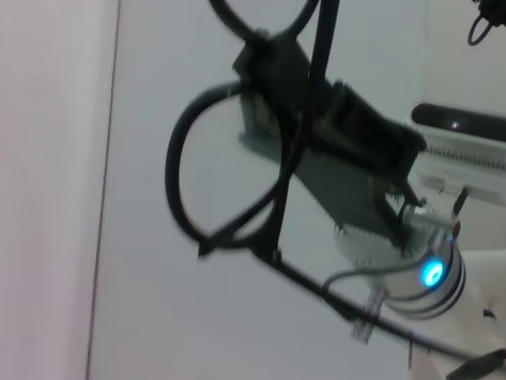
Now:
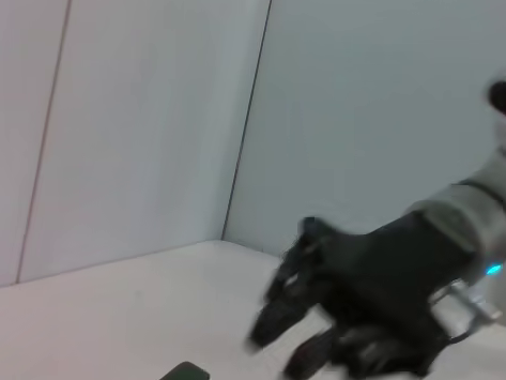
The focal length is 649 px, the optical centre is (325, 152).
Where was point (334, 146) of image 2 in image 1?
[207, 292]
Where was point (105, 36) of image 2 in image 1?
out of view
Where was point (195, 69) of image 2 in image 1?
[21, 237]
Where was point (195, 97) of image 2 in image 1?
[25, 272]
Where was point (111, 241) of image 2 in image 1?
out of view
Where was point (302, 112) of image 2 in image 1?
[163, 259]
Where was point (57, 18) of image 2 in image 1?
out of view
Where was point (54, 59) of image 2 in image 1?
out of view
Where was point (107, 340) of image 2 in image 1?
out of view
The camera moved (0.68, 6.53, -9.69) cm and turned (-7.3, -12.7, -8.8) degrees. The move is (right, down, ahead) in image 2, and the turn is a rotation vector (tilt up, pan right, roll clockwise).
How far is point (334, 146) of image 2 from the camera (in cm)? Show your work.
Same point in image 1: (207, 292)
Lens distortion: small
With the camera's turn undone = (207, 292) rotated by (7.3, 12.7, 8.8) degrees = (340, 198)
Shift in y = 198 - 146 = 52 px
Pixels from centre = 198 - 152 = 46 px
Depth = (focal length * move down - pixels from centre * move ahead) / shift = (649 * 6.53 - 46 * (-9.69)) / 52 = (4237.97 - (-445.74)) / 52 = 4683.71 / 52 = 90.1 cm
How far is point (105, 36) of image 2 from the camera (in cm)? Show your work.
Same point in image 1: out of view, so can't triangulate
Depth ~ 64.3 cm
